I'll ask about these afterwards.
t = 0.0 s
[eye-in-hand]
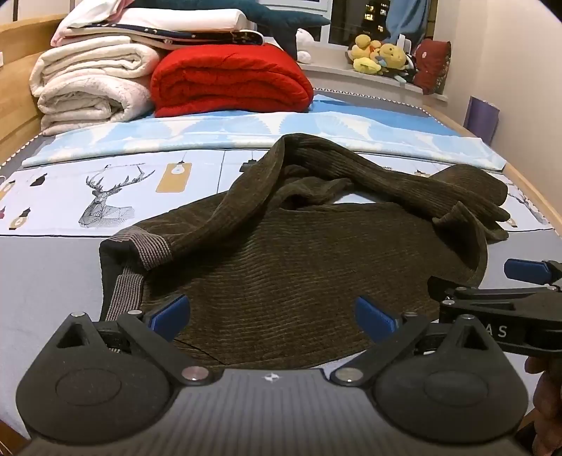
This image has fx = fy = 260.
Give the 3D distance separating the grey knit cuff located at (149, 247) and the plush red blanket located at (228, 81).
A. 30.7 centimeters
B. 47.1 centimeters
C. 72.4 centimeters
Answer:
C
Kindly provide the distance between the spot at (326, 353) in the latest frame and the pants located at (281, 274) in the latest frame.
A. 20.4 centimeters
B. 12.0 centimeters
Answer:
B
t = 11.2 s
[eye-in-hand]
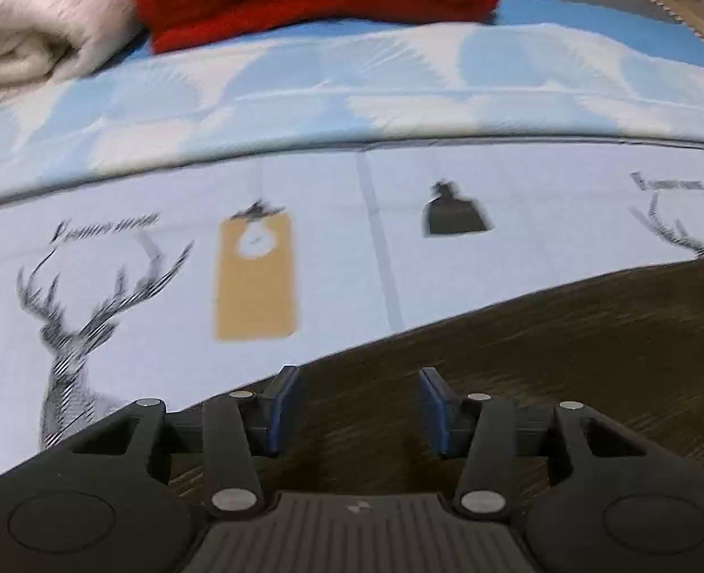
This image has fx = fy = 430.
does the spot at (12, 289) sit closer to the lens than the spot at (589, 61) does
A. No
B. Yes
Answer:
B
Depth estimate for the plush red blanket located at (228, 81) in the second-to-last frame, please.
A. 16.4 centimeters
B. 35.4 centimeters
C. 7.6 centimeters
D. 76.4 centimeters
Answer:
D
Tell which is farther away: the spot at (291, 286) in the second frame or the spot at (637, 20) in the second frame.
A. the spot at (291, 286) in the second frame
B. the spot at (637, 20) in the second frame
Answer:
B
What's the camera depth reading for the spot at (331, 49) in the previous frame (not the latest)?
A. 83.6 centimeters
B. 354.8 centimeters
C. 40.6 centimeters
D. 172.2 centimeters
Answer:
D
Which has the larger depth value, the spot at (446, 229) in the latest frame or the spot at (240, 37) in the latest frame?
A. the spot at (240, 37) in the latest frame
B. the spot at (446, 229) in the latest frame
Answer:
A
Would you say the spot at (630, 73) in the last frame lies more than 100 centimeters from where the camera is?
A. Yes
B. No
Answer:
B
